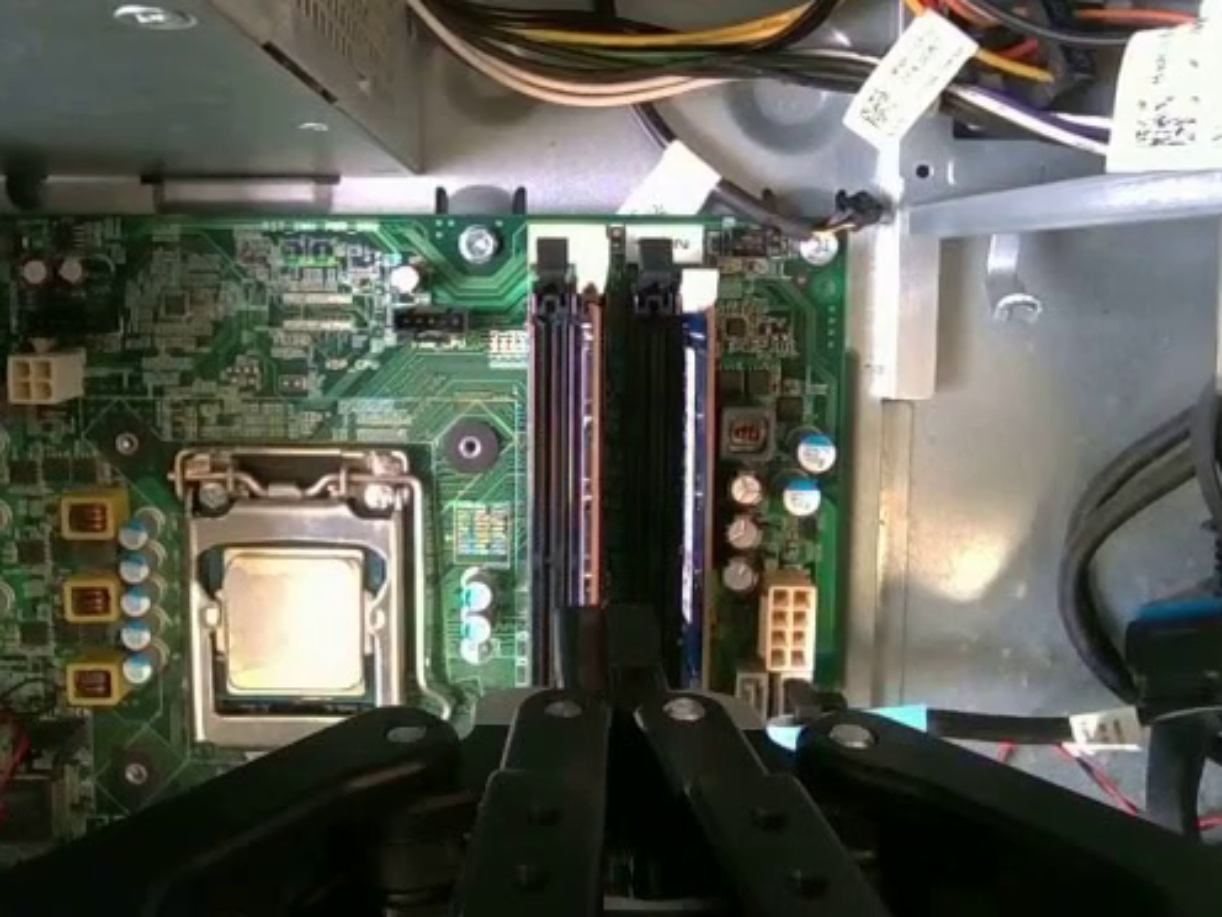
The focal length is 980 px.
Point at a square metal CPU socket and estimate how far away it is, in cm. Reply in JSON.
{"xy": [291, 602], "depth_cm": 20.9}
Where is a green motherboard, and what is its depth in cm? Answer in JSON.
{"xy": [62, 393], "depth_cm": 20.3}
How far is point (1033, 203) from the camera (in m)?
0.15
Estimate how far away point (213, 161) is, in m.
0.19
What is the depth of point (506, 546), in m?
0.21
